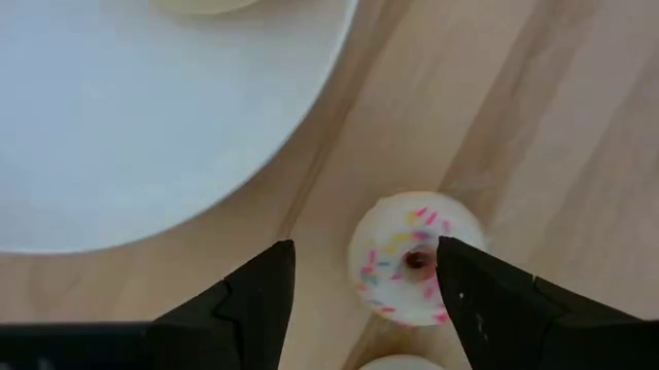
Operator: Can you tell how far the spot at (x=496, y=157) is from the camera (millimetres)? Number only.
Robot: 128
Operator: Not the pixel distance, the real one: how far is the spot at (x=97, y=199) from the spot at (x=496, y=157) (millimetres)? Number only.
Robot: 147
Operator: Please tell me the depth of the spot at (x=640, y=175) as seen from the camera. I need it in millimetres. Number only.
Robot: 131
